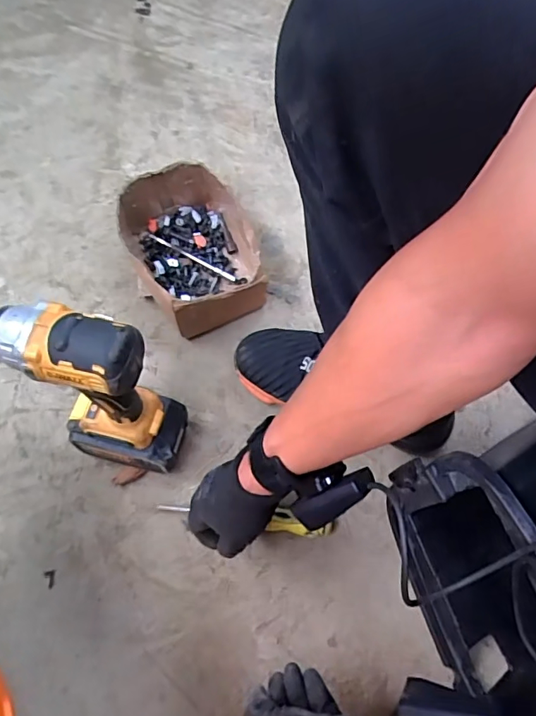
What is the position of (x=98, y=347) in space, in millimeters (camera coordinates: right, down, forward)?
(-131, -8, 383)

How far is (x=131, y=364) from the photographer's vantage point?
39.8cm

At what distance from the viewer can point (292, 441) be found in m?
0.358

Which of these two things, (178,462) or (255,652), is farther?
(178,462)

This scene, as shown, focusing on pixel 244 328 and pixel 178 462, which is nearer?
pixel 178 462

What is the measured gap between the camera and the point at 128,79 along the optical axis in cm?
86.5

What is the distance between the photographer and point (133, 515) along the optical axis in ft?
1.936

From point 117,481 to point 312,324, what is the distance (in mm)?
321

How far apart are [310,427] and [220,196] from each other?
1.609ft

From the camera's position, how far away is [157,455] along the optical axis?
55.2cm

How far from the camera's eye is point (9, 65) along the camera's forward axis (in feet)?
2.883

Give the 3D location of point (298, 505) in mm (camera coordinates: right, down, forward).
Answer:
(24, 121, 408)

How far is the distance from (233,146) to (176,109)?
0.411 feet

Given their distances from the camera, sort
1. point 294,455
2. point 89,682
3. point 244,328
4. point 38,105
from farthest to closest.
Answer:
1. point 38,105
2. point 244,328
3. point 89,682
4. point 294,455

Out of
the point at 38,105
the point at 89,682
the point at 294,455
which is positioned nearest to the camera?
the point at 294,455

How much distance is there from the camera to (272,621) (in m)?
0.553

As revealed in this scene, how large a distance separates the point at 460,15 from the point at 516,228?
0.115 m

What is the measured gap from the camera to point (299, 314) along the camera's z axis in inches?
26.90

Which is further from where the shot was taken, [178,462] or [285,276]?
[285,276]

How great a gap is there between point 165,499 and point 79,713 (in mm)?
231

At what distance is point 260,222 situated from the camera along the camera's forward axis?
73.0 cm

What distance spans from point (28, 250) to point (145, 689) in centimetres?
59.5

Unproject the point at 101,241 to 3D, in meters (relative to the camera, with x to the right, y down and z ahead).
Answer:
(-0.248, -0.173, 0.734)
